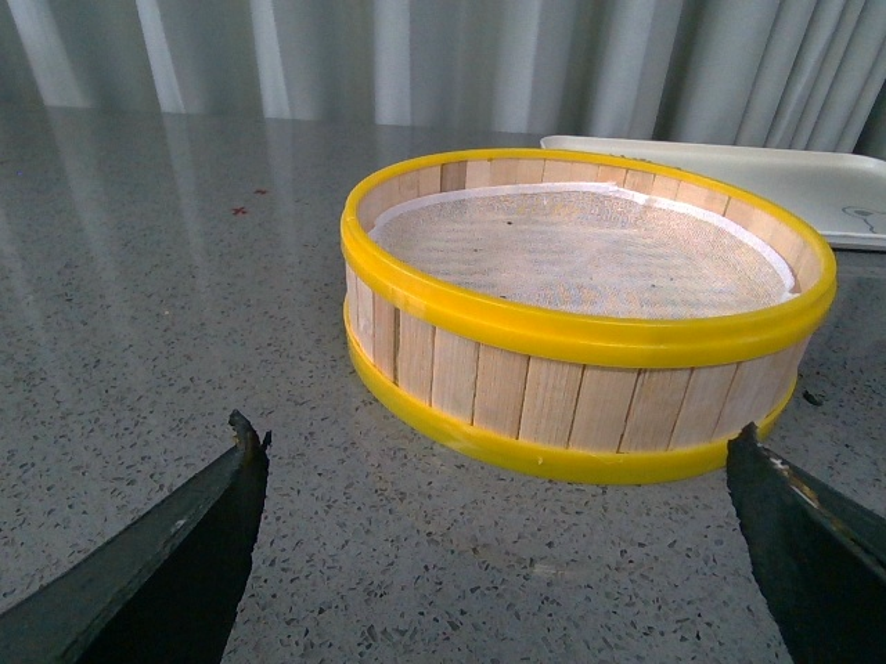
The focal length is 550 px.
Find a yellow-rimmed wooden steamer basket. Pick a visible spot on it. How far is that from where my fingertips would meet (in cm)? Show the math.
Where the fingertips would meet: at (490, 456), depth ≈ 10.2 cm
Yellow-rimmed wooden steamer basket: at (530, 388), depth ≈ 18.5 cm
Forward = object depth - fingertip depth = 18.5 - 10.2 = 8.3 cm
Right of the fingertips ≈ 2.1 cm
Down from the fingertips ≈ -0.5 cm
Distance = √(forward² + right² + down²) = √(8.3² + 2.1² + (-0.5)²) = 8.6 cm
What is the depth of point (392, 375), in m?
0.221
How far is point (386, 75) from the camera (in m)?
0.694
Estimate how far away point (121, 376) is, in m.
0.240
